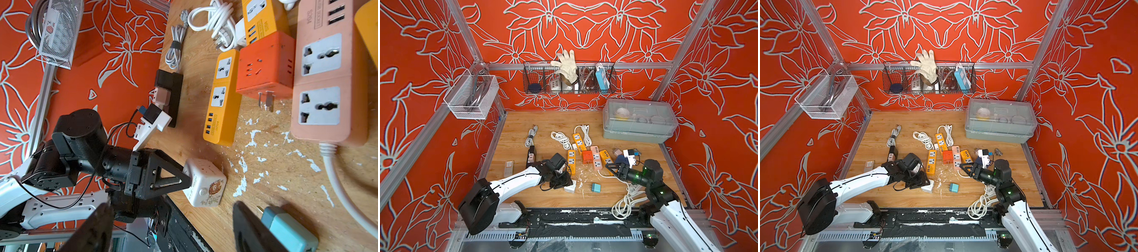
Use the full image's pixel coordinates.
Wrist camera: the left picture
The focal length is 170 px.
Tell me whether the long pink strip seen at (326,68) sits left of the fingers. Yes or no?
no
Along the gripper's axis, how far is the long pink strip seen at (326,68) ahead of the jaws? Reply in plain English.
About 106 millimeters along the axis.
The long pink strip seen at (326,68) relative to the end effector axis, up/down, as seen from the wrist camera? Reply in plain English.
Move 48 millimeters up.
